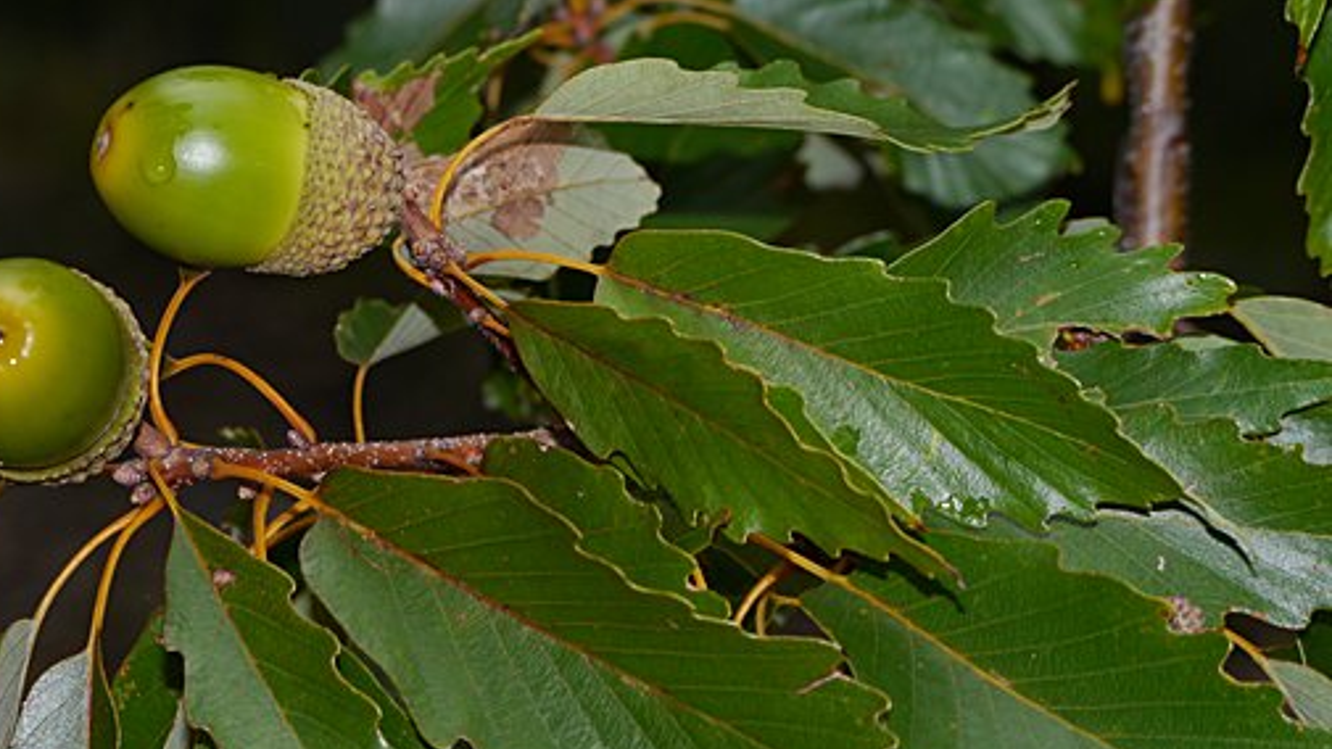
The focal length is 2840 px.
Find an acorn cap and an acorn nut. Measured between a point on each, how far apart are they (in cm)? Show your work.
Acorn cap: pixel (117, 420), depth ≈ 25.8 cm
Acorn nut: pixel (246, 172), depth ≈ 24.6 cm
Gap across the image ≈ 2.5 cm
Depth gap = 25.8 - 24.6 = 1.2 cm
Straight-line distance = sqrt(gap across the image^2 + depth gap^2) = sqrt(2.5^2 + 1.2^2) = 2.8 cm
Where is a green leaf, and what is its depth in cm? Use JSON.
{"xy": [602, 681], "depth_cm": 24.1}
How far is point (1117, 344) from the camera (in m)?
0.26
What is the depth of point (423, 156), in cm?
27.5
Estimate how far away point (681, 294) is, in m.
0.25
